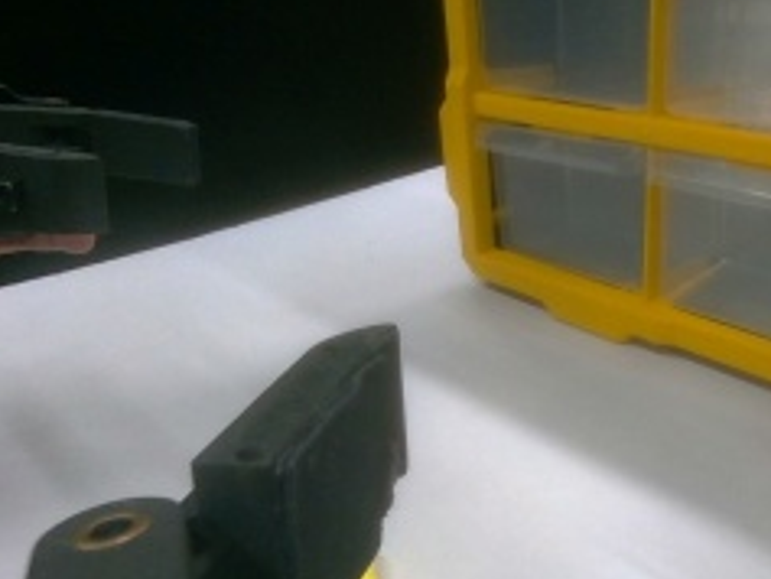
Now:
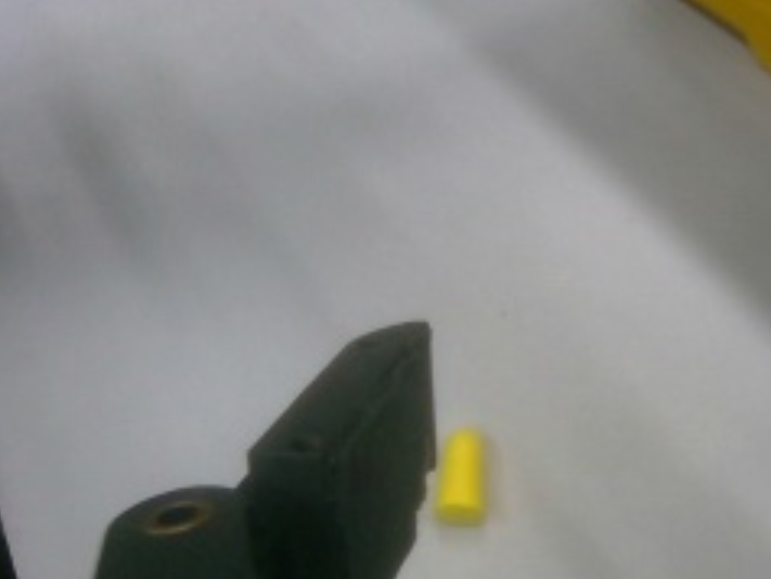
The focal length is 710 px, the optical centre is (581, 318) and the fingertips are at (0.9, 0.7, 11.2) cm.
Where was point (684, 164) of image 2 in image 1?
[512, 380]
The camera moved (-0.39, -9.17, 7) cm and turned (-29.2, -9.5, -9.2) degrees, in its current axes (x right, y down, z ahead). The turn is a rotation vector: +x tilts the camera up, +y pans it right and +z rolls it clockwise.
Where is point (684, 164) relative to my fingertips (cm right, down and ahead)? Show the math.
Match in image 1: (512, 380)
Lens distortion: small
Corrected for the turn = (512, 380) rotated by (29.2, 9.5, 9.2) degrees = (653, -3)
Shift in y = -3 - 164 = -167 px
Pixels from centre = -3 - 318 = -321 px
Depth = (focal length * move down - pixels from centre * move ahead) / shift = (710 * (-9.17) - (-321) * 7) / (-167) = (-6510.7 - (-2247)) / (-167) = -4263.7 / (-167) = 25.5 cm
Right of the camera = (x - centre x) * depth / focal length = (684 - 581) * 25.5 / 710 = 3.7 cm
Down from the camera = (y - centre y) * depth / focal length = (164 - 318) * 25.5 / 710 = -5.5 cm
From the fingertips = (right, down, depth) - fingertips = (3.7, -5.5, 25.5) - (0.9, 0.7, 11.2) = (2.8, -6.2, 14.3) cm
Between the fingers? no
